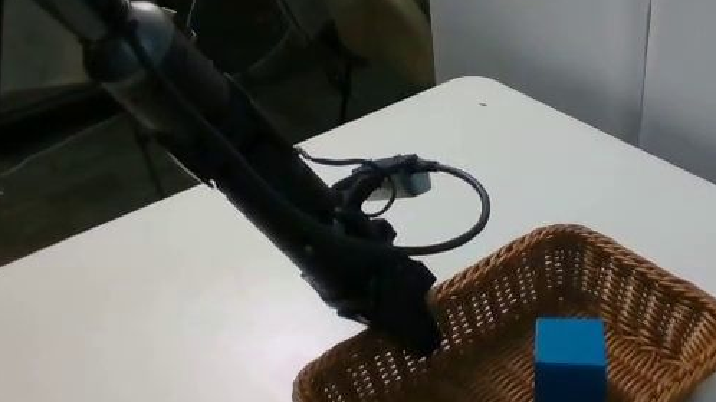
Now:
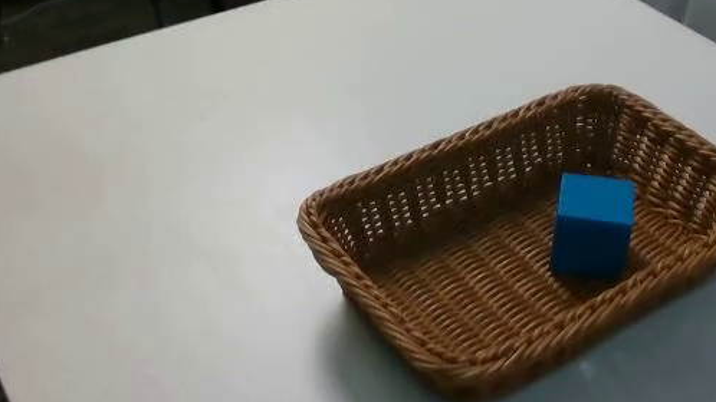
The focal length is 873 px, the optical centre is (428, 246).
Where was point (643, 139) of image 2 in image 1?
[608, 272]
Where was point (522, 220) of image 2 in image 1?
[505, 362]
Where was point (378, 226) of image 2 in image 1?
[369, 387]
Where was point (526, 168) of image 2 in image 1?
[503, 310]
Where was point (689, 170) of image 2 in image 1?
[653, 299]
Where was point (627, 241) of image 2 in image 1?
[604, 376]
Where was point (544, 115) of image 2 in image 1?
[513, 259]
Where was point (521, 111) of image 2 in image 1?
[492, 259]
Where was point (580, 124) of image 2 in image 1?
[548, 262]
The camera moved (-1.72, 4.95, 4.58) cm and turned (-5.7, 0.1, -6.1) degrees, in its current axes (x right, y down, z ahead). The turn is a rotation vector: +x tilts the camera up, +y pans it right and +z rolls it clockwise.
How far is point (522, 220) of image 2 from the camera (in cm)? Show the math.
Same point in image 1: (505, 362)
Lens distortion: small
Without the rotation = (505, 362) rotated by (5.7, -0.1, 6.1) degrees = (495, 282)
Disparity in y = 282 - 220 = 62 px
Pixels from centre = 282 - 246 = 36 px
Depth = (focal length * move down - pixels from centre * move ahead) / disparity = (873 * 4.95 - 36 * 4.58) / 62 = (4321.35 - 164.88) / 62 = 4156.47 / 62 = 67.0 cm
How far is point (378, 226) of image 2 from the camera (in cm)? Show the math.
Same point in image 1: (369, 387)
Lens distortion: small
Without the rotation = (369, 387) rotated by (5.7, -0.1, 6.1) degrees = (358, 292)
Disparity in y = 292 - 226 = 66 px
Pixels from centre = 292 - 246 = 46 px
Depth = (focal length * move down - pixels from centre * move ahead) / disparity = (873 * 4.95 - 46 * 4.58) / 66 = (4321.35 - 210.68) / 66 = 4110.67 / 66 = 62.3 cm
